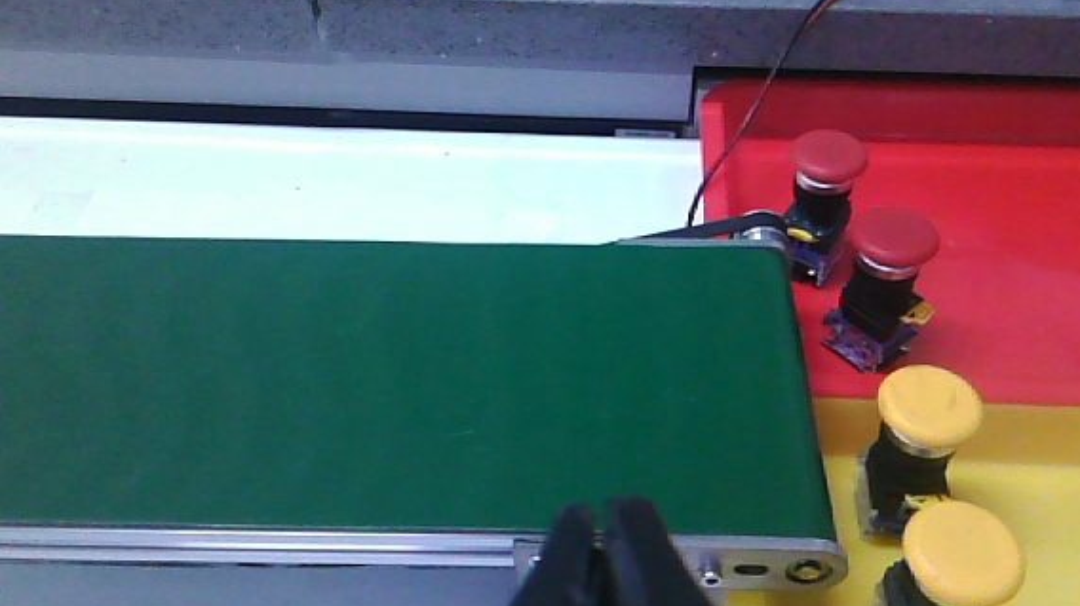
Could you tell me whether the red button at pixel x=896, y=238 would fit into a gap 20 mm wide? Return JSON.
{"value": false}
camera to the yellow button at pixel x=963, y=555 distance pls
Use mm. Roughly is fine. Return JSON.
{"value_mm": 303}
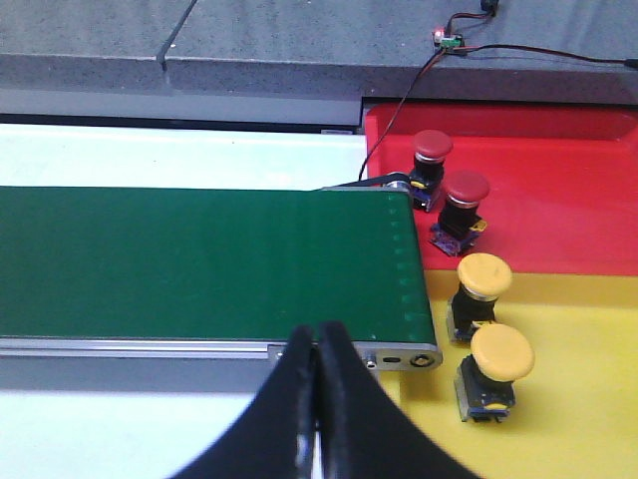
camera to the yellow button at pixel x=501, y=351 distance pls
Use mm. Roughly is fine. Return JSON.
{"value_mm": 305}
